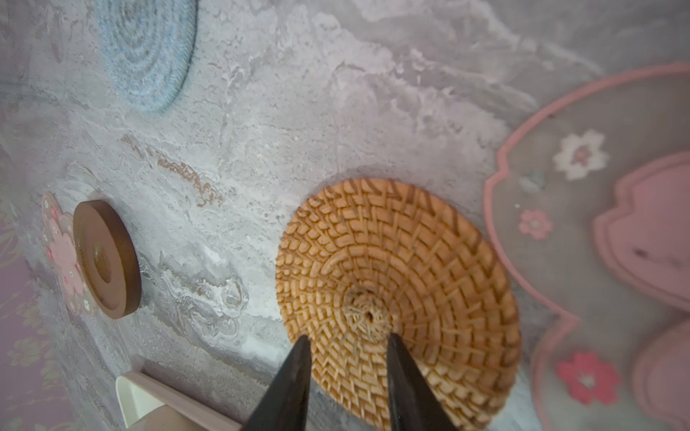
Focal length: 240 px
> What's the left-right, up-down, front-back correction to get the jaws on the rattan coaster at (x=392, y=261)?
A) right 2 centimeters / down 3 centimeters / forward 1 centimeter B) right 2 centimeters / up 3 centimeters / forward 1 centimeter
B)
